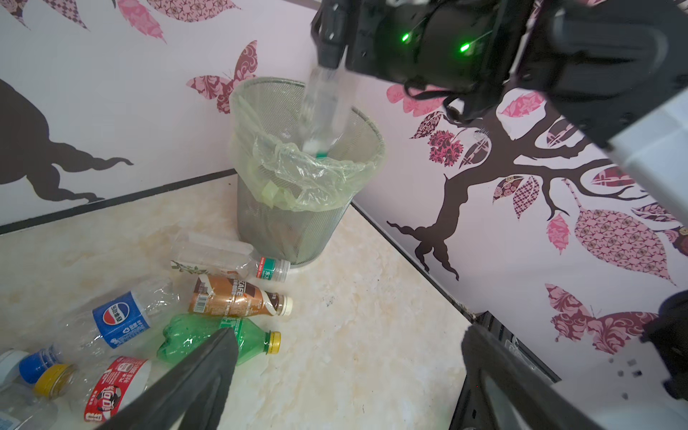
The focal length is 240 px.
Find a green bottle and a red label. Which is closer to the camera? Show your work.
Green bottle: pixel (187, 330), depth ~ 34.7 cm
Red label: pixel (115, 380), depth ~ 28.4 cm
Comparison: 28.4 < 34.7
Closer to the camera: red label
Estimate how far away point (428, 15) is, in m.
0.184
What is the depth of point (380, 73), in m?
0.240
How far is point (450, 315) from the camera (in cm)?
59.7
